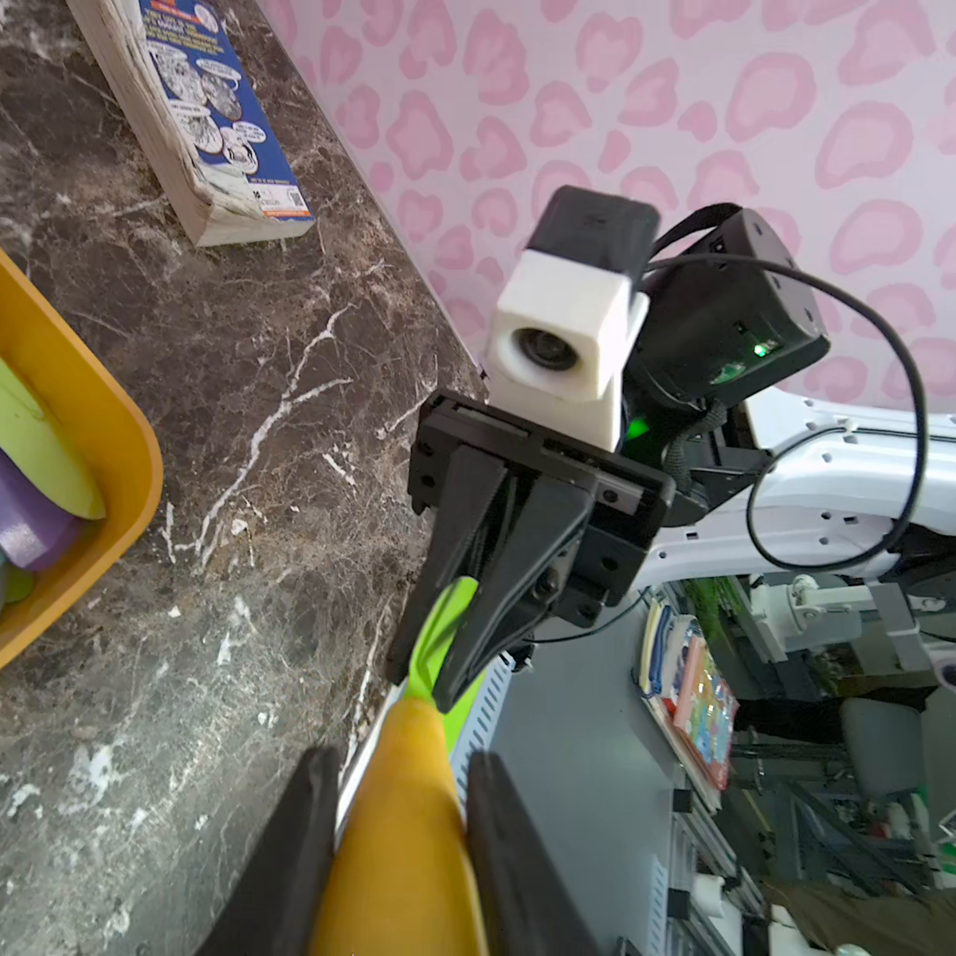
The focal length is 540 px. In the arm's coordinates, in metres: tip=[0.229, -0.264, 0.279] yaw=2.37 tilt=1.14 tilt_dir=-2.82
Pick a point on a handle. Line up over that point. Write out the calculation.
Handle: pixel (401, 827)
Where the gripper would land: (19, 769)
Offset right in the picture: about -0.016 m, ignoring height (the point only appears right of the landing spot because of the viewpoint)
Offset up in the picture: about -0.005 m
Picture right, in the arm's axes = (cos(yaw), sin(yaw)) = (cos(2.37), sin(2.37)) = (-0.717, 0.697)
Picture up, in the arm's axes = (-sin(yaw), cos(yaw)) = (-0.697, -0.717)
Move = offset right * picture right + offset up * picture up = -0.016 * (-0.717, 0.697) + (-0.005) * (-0.697, -0.717) = (0.015, -0.008) m
Target = tip + move = (0.229, -0.264) + (0.015, -0.008) = (0.244, -0.272) m
Length of the move = sqrt(0.015^2 + (-0.008)^2) = 0.017 m
Lined up before moving (within 0.02 m)? 0.017 < 0.02, so yes
